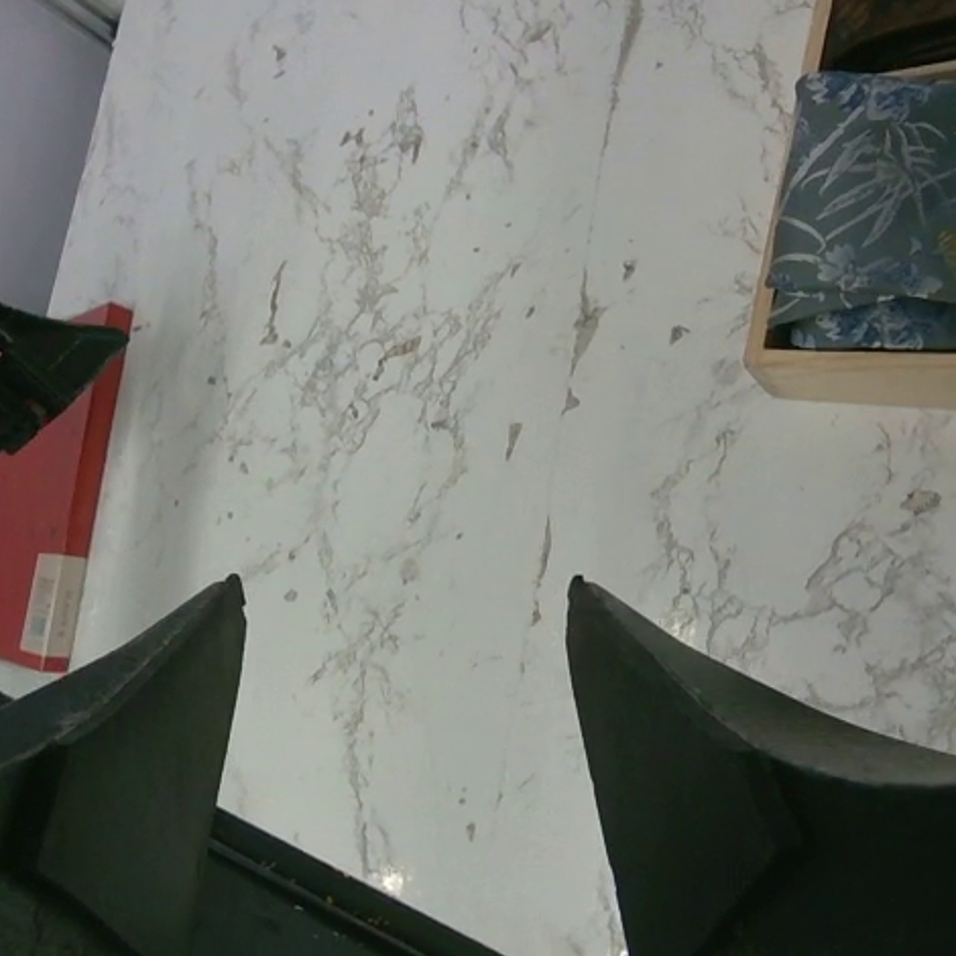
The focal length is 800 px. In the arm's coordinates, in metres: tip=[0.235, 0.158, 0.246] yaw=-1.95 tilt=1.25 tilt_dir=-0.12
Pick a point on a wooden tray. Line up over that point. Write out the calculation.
Wooden tray: at (952, 381)
Where the gripper would land: (754, 670)
Offset right in the image ≈ 0.089 m
Offset up in the image ≈ 0.091 m
Image right, in the arm's axes = (cos(yaw), sin(yaw)) = (cos(-1.95), sin(-1.95)) = (-0.370, -0.929)
Image up, in the arm's axes = (-sin(yaw), cos(yaw)) = (0.929, -0.370)
Move = offset right · image right + offset up · image up = 0.089 · (-0.370, -0.929) + 0.091 · (0.929, -0.370) = (0.052, -0.116) m
New position = tip + move = (0.235, 0.158) + (0.052, -0.116) = (0.287, 0.042) m
Distance to move = √(0.052² + (-0.116)²) = 0.127 m
Lined up already (within 0.02 m)? 0.127 ≥ 0.02, so no
